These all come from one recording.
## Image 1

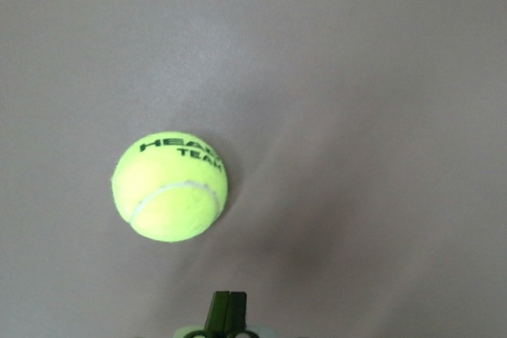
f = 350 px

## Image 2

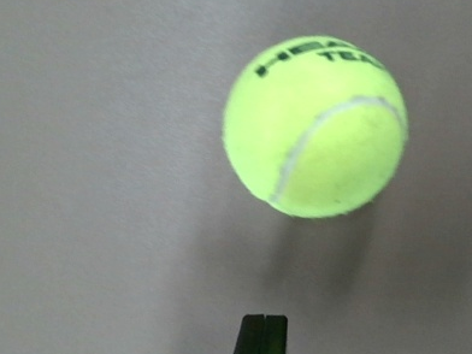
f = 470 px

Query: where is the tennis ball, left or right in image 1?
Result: Left.
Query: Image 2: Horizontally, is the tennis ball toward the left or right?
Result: Right.
